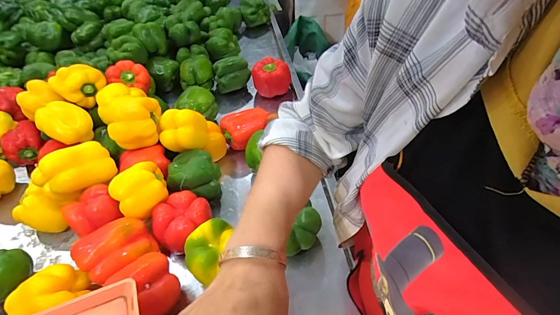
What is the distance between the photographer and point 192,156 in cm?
58.0

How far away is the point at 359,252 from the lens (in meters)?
0.45

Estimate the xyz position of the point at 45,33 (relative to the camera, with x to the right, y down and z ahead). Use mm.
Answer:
(-630, -334, 839)

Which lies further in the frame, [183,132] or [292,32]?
[292,32]

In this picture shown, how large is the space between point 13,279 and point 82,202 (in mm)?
138

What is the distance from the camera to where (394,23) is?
230 millimetres

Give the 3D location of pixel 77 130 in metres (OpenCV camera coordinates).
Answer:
(-0.372, -0.050, 0.573)

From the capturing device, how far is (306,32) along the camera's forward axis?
1247 millimetres

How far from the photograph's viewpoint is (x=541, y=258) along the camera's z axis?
0.17m

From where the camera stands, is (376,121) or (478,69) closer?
(478,69)

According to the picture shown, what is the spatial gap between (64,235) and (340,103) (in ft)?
1.83

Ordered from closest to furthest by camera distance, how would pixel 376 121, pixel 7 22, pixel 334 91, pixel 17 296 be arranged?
pixel 376 121, pixel 334 91, pixel 17 296, pixel 7 22

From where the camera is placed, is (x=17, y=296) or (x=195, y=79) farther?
(x=195, y=79)

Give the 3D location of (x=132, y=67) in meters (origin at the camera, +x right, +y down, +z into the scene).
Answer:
(-0.330, -0.200, 0.698)

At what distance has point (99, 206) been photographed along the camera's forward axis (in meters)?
0.51

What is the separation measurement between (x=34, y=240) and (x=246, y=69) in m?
0.57

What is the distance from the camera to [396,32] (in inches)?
9.11

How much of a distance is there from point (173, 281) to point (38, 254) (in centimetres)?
27.6

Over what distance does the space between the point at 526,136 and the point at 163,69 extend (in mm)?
811

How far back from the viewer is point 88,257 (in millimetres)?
450

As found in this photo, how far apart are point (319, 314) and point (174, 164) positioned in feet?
1.14

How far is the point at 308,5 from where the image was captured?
4.248 ft

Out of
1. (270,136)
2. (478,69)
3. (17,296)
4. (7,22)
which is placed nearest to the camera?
(478,69)
